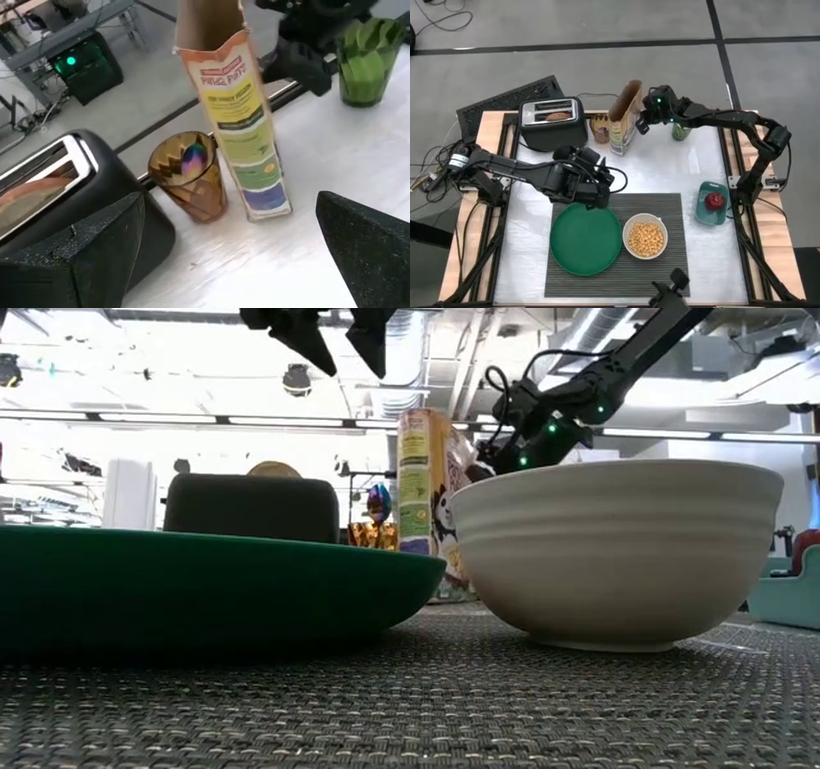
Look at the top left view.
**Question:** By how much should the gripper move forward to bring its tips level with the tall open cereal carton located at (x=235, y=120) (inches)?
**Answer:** Looks like 6.0 inches.

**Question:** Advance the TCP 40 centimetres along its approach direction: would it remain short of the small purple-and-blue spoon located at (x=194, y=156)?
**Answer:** no

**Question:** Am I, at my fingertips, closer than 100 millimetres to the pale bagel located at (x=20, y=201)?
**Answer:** no

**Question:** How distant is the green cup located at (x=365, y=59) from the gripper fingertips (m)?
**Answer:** I'd put it at 0.391 metres.

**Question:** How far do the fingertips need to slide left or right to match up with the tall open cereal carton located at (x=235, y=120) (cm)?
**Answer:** From here, 1.6 centimetres right.

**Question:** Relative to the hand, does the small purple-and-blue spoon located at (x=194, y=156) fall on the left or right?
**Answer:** From what I can see, left.

